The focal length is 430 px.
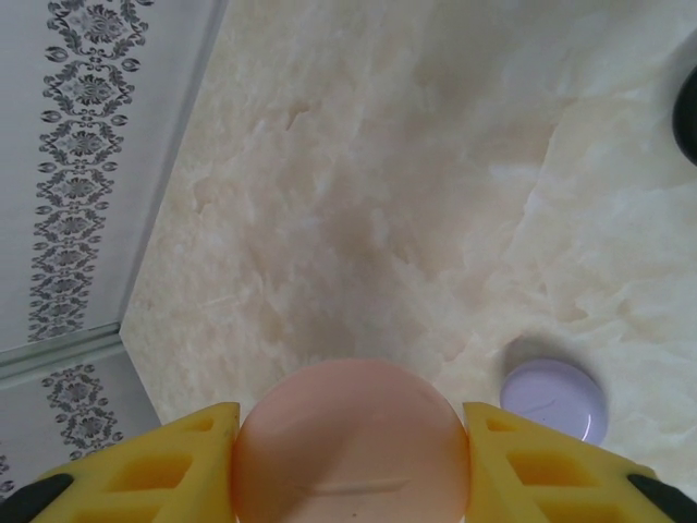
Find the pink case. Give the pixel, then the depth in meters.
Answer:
(351, 463), 0.078 meters

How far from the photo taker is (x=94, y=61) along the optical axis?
34.9cm

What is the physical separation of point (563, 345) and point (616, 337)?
2.4cm

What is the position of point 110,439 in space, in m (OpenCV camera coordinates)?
(-0.354, 0.257, 0.629)

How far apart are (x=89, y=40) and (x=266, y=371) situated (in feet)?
1.015

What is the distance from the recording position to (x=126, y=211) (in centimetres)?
51.0

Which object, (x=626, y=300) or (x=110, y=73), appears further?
(x=110, y=73)

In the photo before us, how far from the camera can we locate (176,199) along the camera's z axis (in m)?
0.448

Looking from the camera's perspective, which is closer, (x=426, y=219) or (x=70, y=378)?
(x=426, y=219)

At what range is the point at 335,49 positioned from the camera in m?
0.270

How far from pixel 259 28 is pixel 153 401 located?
526 millimetres

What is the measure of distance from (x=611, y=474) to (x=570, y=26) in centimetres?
18.8

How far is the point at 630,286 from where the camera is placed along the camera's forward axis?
187 millimetres

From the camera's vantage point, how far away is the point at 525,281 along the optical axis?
21.8 centimetres

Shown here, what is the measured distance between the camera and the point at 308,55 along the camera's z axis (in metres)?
0.285

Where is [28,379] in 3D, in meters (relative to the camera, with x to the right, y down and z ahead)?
(-0.468, 0.166, 0.620)

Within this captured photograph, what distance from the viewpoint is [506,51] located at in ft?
0.663

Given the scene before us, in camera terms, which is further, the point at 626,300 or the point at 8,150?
the point at 8,150
